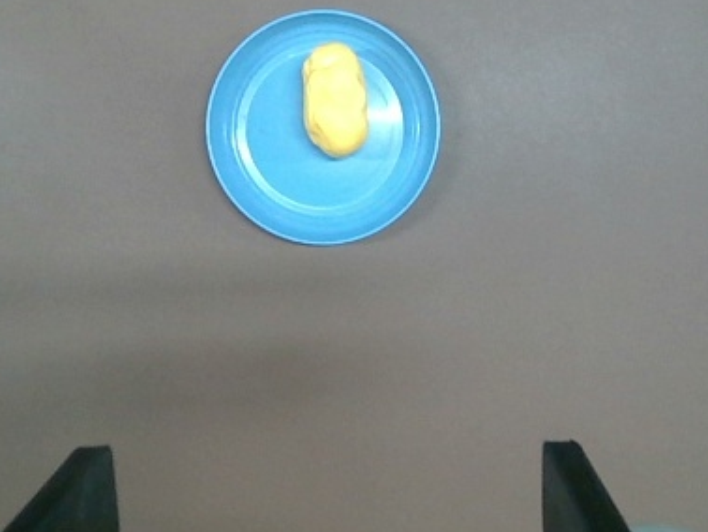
[request] In the real world, how long is the potato in centimetres?
[reply] ~9.2 cm.
